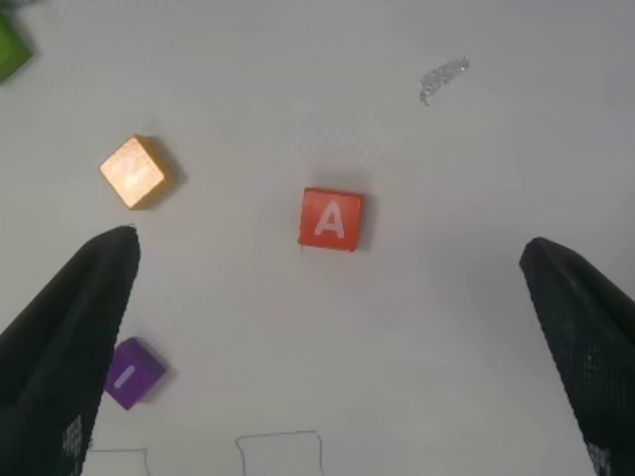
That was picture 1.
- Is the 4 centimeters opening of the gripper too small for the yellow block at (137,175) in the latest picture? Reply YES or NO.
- NO
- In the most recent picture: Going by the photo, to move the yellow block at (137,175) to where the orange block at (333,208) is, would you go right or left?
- right
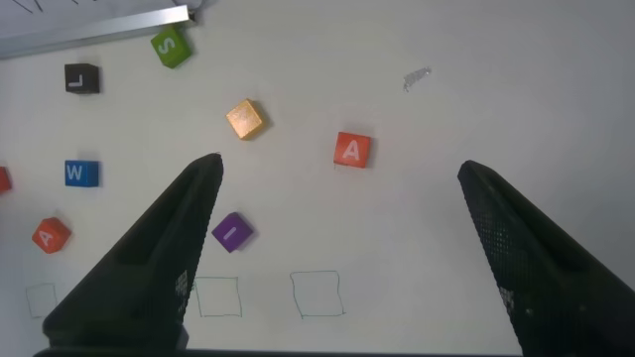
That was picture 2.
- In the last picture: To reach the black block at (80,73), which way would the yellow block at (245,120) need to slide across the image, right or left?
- left
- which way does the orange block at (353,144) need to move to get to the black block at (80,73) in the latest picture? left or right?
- left
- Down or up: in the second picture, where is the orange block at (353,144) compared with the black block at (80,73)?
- down
